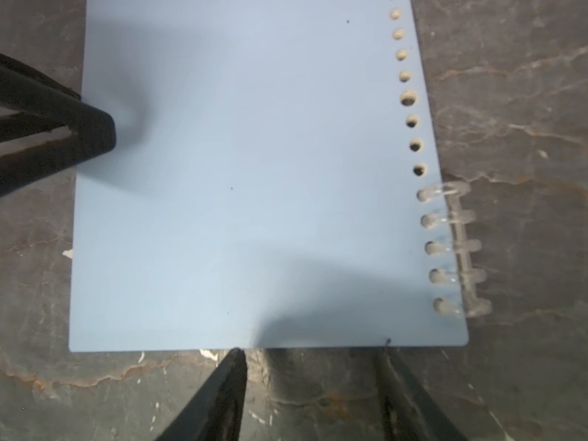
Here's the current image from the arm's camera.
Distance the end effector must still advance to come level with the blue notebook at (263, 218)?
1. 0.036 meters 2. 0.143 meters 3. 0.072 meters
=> 1.
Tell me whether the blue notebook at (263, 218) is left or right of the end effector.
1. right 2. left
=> 2.
